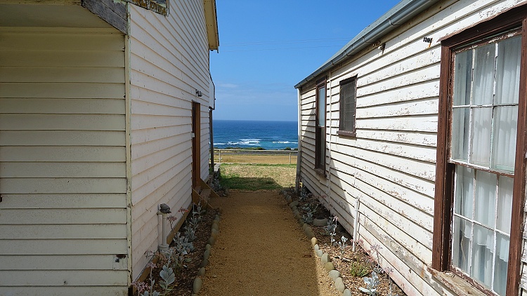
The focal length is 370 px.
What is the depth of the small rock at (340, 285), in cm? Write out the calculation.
Edge pixels: (336, 278), (342, 292)
Real size ≈ 18.6 cm
Size in the image = sqrt((342 - 336)^2 + (292 - 278)^2) = 15 px
Depth = focal length * real size / size in the image = 370 * 18.6 / 15 = 458.8 cm
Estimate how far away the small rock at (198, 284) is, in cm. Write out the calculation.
Edge pixels: (199, 276), (196, 293)
Real size ≈ 20.8 cm
Size in the image = sqrt((199 - 196)^2 + (293 - 276)^2) = 17 px
Depth = focal length * real size / size in the image = 370 * 20.8 / 17 = 452.7 cm
